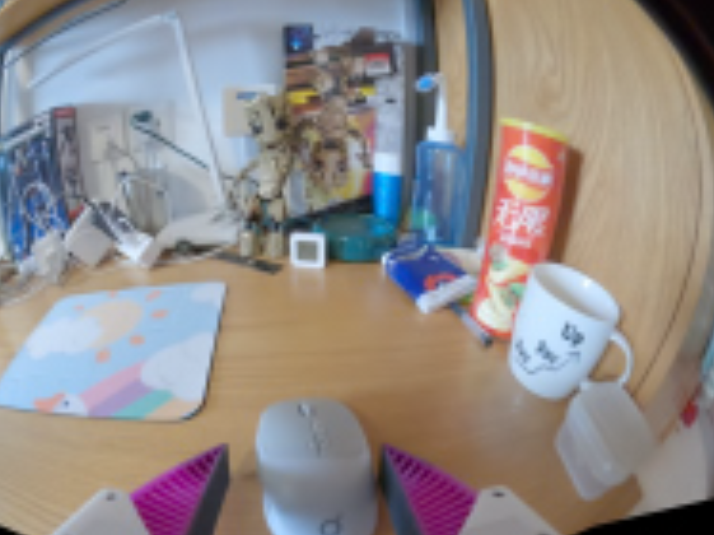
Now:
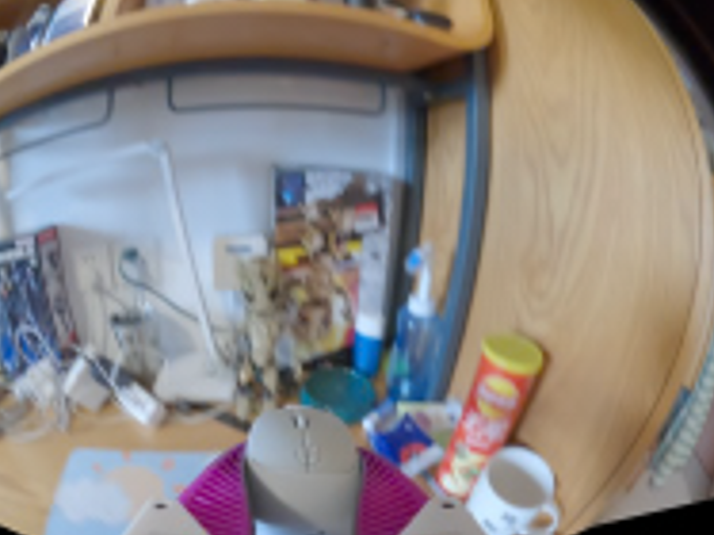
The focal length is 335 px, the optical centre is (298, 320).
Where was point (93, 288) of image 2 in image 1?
[106, 155]
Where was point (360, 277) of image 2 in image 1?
[376, 120]
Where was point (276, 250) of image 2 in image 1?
[286, 92]
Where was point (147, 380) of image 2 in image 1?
[151, 231]
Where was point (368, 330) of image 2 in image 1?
[387, 168]
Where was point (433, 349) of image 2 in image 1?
[457, 186]
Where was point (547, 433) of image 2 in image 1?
[596, 250]
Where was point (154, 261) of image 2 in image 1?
[167, 122]
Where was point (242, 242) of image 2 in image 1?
[252, 89]
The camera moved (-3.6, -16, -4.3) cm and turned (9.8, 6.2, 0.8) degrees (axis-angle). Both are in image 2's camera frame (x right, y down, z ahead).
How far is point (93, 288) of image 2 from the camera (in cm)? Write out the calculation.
Same point in image 1: (106, 155)
Lens distortion: too large to triangulate
Depth by eye ≈ 54.1 cm
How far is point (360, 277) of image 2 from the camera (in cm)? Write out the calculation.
Same point in image 1: (376, 120)
Lens distortion: too large to triangulate
Depth by eye ≈ 54.8 cm
